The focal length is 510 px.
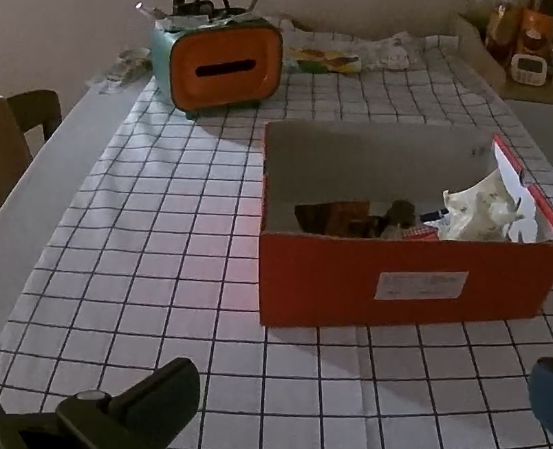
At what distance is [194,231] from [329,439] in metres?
0.29

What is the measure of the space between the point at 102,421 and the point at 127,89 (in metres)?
0.91

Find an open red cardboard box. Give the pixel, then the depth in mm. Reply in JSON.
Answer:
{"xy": [411, 279], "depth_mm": 423}

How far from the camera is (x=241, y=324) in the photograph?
0.47 meters

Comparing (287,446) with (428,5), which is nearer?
(287,446)

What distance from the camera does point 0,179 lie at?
2.629 feet

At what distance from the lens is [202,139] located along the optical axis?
2.470 feet

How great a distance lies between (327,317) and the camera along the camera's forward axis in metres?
0.46

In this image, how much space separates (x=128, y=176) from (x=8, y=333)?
0.933 ft

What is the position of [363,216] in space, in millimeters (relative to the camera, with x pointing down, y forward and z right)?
(-8, 505, 86)

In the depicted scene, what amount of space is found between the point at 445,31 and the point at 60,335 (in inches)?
43.43

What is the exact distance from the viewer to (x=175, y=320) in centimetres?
47.0

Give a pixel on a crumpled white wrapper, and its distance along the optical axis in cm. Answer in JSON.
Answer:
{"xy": [480, 210], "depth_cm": 43.7}

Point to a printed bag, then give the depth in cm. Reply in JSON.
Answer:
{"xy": [342, 56], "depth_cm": 101.3}

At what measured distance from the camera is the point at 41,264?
1.729 ft

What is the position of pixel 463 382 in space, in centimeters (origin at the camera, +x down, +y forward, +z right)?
(13.8, 41.0, 15.9)

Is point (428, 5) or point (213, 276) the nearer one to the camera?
point (213, 276)

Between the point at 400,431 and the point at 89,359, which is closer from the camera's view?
the point at 400,431

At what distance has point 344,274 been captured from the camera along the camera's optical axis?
1.377ft

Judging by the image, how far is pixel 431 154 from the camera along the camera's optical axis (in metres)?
0.58
